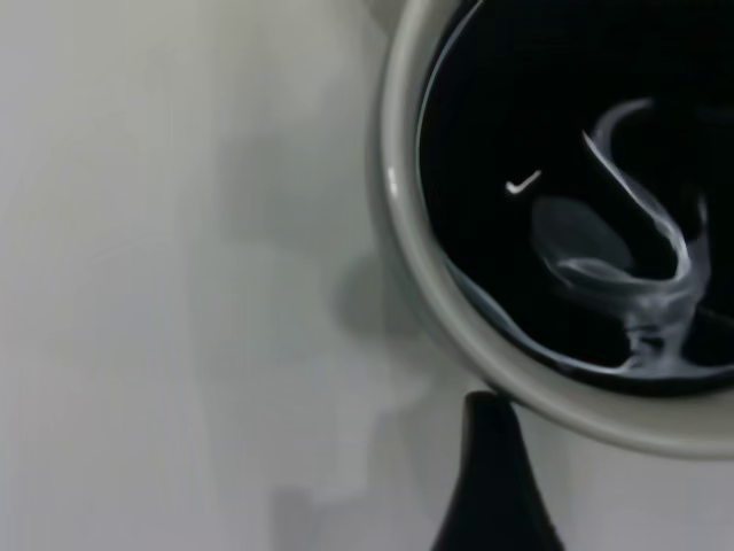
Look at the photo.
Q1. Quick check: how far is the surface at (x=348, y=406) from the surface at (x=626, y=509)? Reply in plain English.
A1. The real-world distance between the surface at (x=348, y=406) and the surface at (x=626, y=509) is approximately 73 mm.

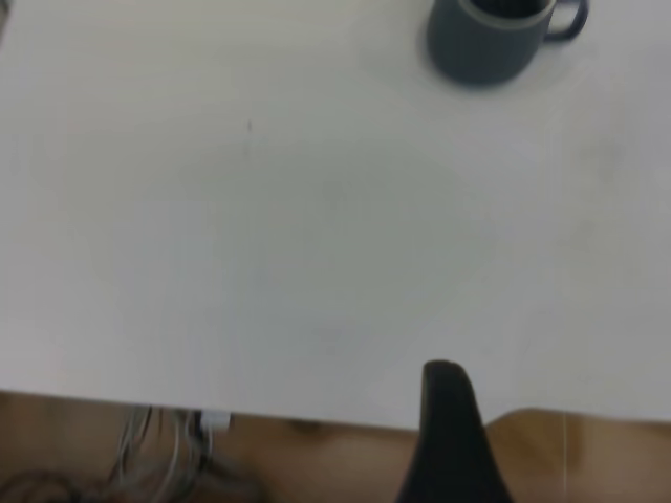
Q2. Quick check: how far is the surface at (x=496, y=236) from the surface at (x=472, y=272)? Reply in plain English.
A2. The real-world distance between the surface at (x=496, y=236) and the surface at (x=472, y=272) is approximately 36 mm.

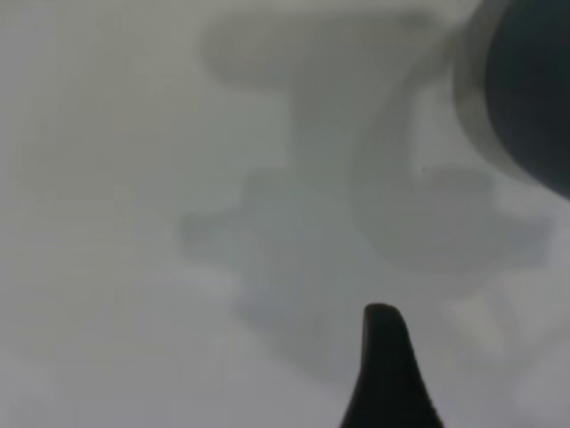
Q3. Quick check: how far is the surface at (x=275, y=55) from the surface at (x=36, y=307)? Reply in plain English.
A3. The real-world distance between the surface at (x=275, y=55) and the surface at (x=36, y=307) is approximately 160 mm.

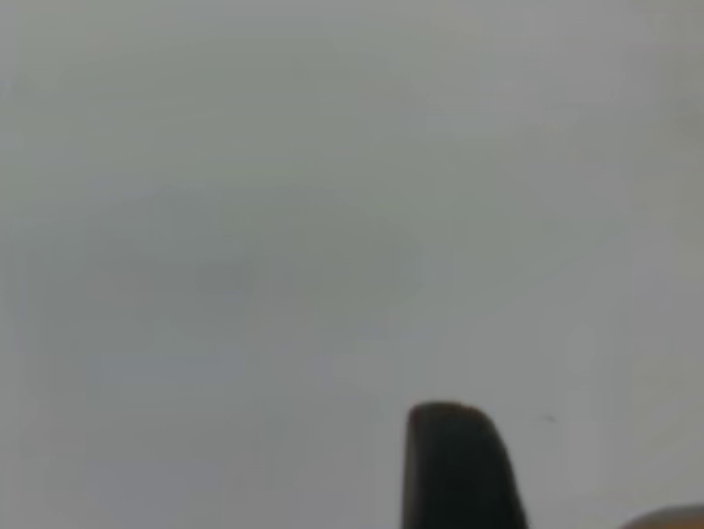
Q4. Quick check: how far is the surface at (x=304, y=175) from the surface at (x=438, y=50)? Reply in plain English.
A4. The real-world distance between the surface at (x=304, y=175) and the surface at (x=438, y=50) is approximately 79 mm.

